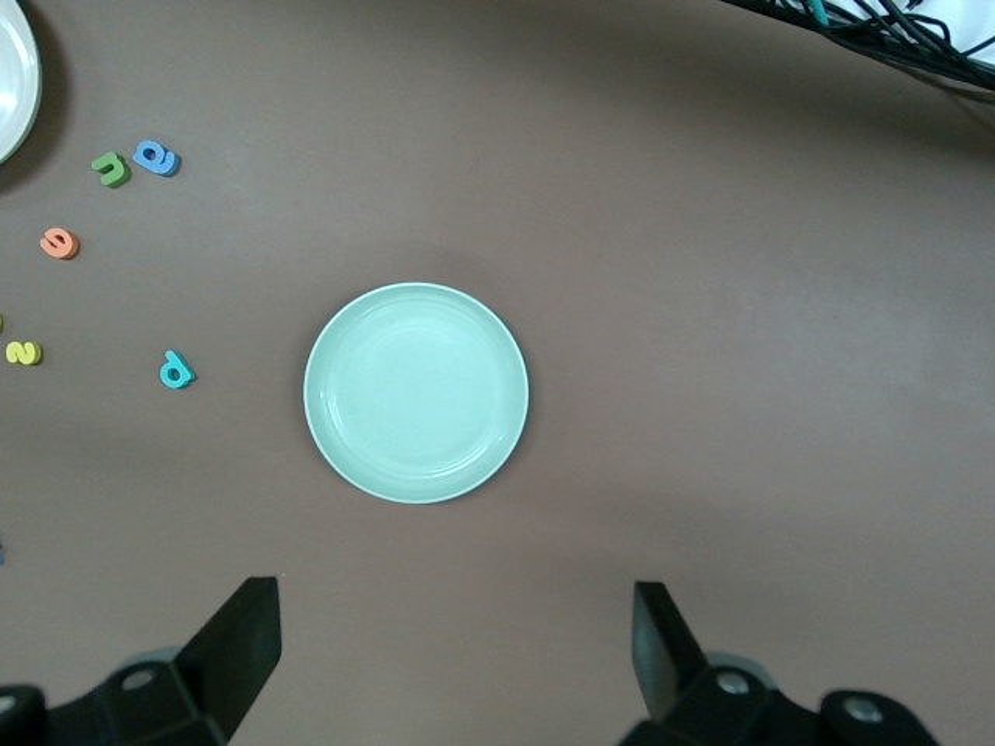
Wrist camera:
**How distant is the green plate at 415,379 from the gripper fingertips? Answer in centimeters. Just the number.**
39.9

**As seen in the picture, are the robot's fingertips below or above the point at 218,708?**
above

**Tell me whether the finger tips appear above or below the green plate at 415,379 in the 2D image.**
below

